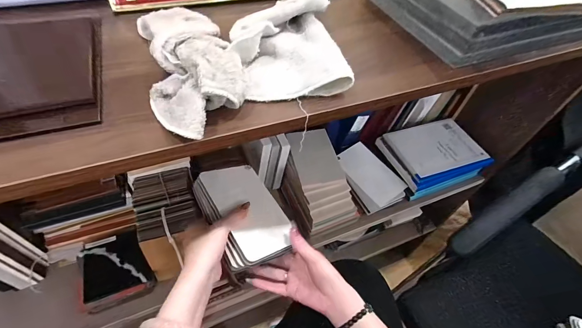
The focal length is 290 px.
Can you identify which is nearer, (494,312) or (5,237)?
(5,237)

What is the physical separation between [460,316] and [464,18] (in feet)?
2.177

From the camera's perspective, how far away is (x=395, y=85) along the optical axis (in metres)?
0.317

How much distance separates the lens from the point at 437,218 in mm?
902

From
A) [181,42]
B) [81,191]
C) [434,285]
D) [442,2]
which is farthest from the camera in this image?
[434,285]

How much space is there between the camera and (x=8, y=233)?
1.424 feet

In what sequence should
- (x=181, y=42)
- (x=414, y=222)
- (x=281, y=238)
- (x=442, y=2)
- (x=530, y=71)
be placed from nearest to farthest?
(x=181, y=42)
(x=442, y=2)
(x=281, y=238)
(x=530, y=71)
(x=414, y=222)

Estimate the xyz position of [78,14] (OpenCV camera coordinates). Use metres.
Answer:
(-0.262, -0.184, 0.360)

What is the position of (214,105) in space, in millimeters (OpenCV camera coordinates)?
(-68, -52, 259)

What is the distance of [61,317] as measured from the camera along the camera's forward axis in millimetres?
617

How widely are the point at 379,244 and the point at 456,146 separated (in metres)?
0.387

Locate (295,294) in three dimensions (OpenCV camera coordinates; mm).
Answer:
(7, 189, 425)

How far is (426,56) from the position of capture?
0.360m

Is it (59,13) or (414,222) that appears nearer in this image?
(59,13)

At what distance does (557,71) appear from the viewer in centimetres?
51.0

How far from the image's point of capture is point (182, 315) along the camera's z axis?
31.0 cm

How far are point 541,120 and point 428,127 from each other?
20.8cm

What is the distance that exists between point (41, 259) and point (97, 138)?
39.5cm

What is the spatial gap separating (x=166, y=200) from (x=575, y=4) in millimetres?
562

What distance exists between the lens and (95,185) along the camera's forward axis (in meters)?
0.481

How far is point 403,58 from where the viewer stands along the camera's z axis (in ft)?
1.191

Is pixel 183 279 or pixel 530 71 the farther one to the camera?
pixel 530 71

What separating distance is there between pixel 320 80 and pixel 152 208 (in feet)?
1.140
